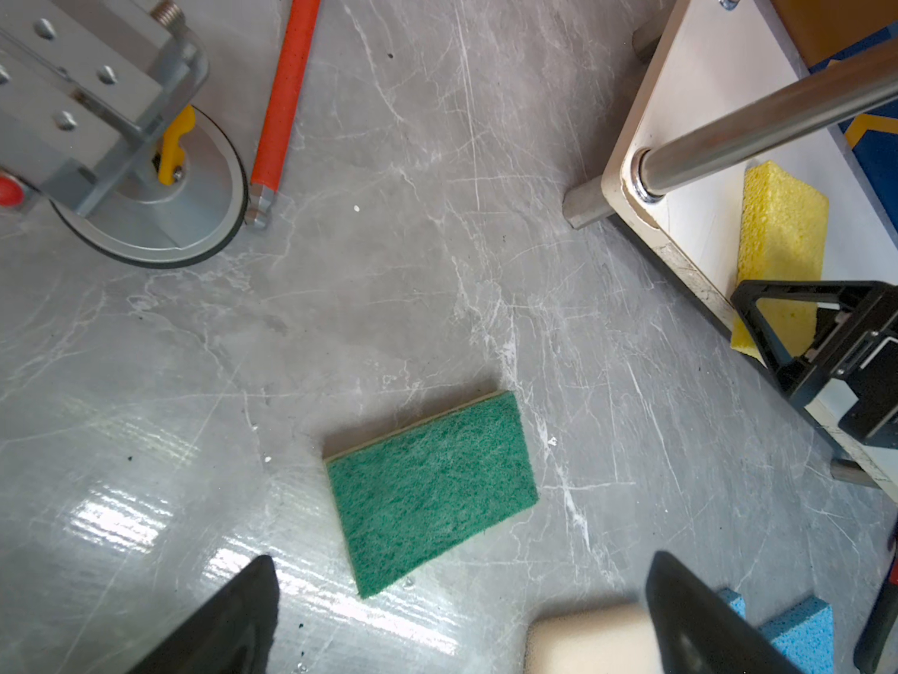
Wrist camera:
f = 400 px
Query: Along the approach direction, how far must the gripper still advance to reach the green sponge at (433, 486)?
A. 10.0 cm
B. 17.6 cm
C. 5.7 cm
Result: A. 10.0 cm
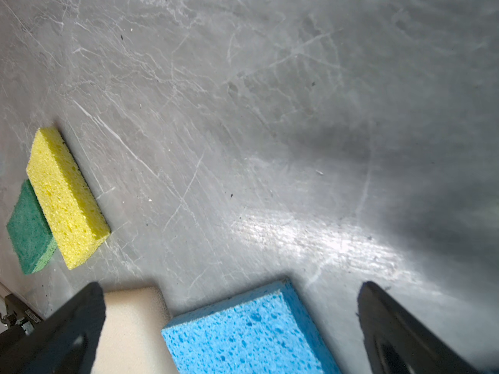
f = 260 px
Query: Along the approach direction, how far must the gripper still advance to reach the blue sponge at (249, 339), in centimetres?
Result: 2.9 cm
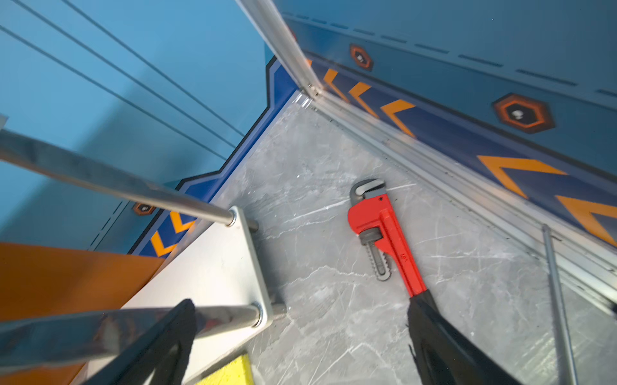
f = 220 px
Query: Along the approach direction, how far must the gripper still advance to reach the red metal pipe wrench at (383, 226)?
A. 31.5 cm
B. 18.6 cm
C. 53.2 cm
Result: B. 18.6 cm
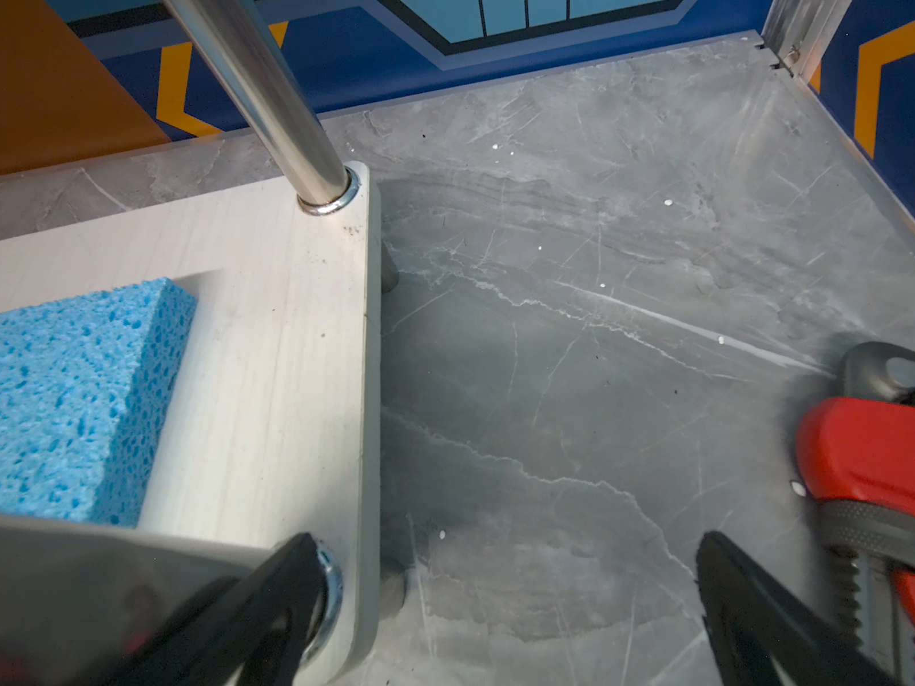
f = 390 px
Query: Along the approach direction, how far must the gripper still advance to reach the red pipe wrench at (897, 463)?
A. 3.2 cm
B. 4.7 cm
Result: B. 4.7 cm
